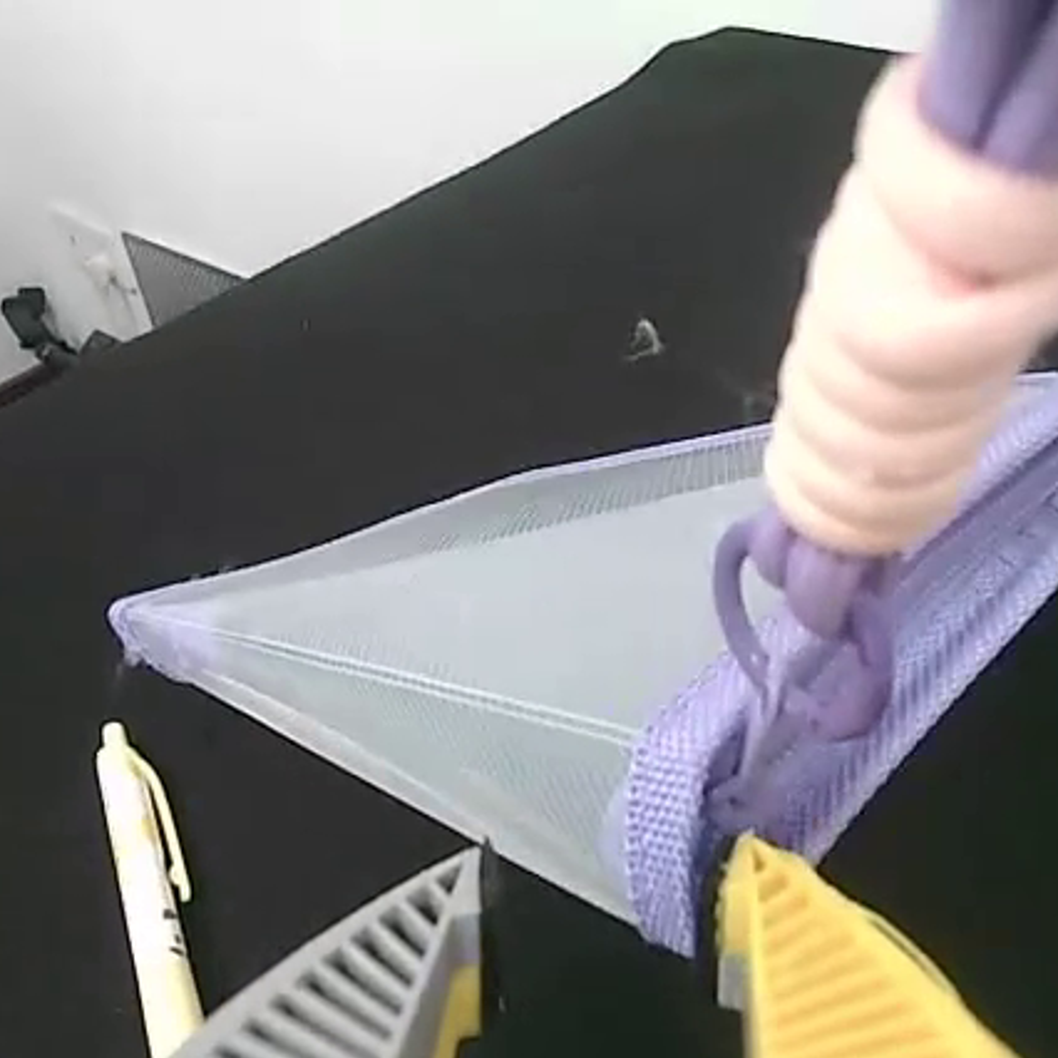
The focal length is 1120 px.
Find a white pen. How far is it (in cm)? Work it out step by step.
Location: (127, 783)
Opposite edges: (122, 895), (188, 882)
Size in the image = √((188 − 122)² + (895 − 882)²) = 67 px
Actual size ≈ 1.6 cm
Depth = focal length × actual size / size in the image = 1120 × 1.6 / 67 = 26.7 cm
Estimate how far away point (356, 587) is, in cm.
28.0
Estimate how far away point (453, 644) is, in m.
0.260
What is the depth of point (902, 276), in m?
0.078
